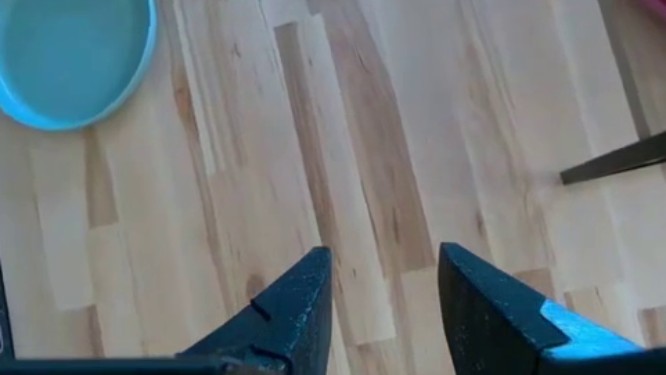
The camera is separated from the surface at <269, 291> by 7.9 centimeters.
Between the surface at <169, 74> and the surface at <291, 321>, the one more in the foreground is the surface at <291, 321>.
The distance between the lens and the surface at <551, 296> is 33.9 centimeters.
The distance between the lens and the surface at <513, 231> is 34.7 centimeters.
